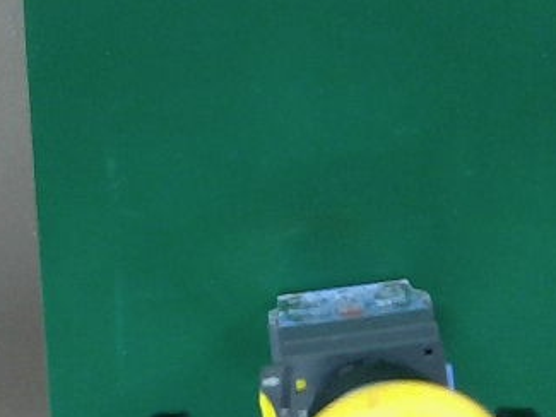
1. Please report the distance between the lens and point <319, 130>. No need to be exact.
19 cm
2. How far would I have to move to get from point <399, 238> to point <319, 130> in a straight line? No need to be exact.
3 cm
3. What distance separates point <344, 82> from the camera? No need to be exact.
18 cm
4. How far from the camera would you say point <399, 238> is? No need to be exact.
19 cm
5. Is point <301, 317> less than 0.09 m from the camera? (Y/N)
N
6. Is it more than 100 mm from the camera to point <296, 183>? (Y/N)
Y
